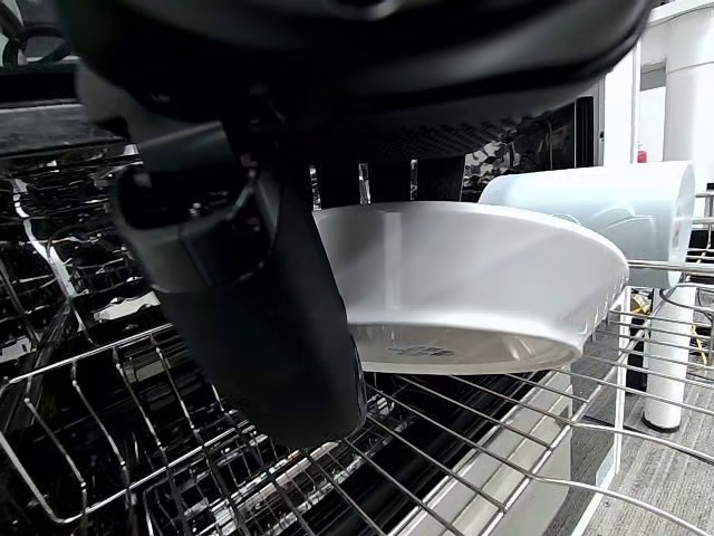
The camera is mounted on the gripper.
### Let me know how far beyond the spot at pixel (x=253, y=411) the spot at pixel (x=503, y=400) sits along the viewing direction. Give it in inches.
8

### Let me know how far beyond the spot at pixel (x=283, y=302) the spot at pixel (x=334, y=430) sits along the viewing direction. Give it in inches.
1

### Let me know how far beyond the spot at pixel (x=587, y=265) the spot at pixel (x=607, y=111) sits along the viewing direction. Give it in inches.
11

